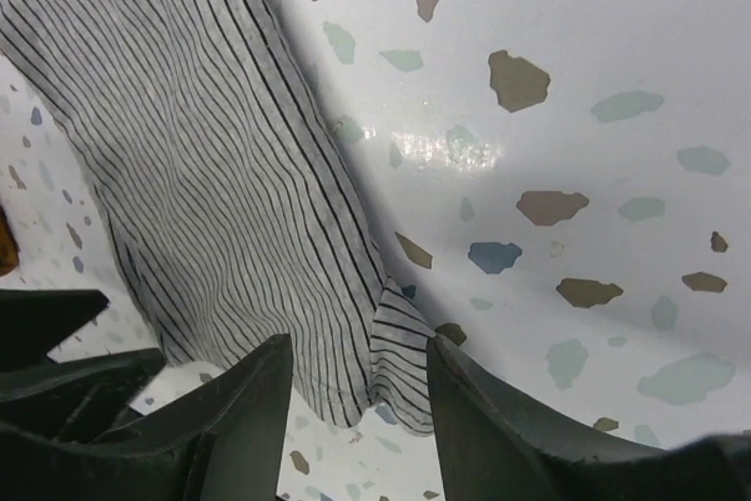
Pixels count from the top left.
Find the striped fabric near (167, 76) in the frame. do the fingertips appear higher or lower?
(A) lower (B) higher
A
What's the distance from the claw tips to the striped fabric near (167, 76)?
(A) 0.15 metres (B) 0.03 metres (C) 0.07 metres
A
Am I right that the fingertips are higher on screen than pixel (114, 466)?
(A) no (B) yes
B
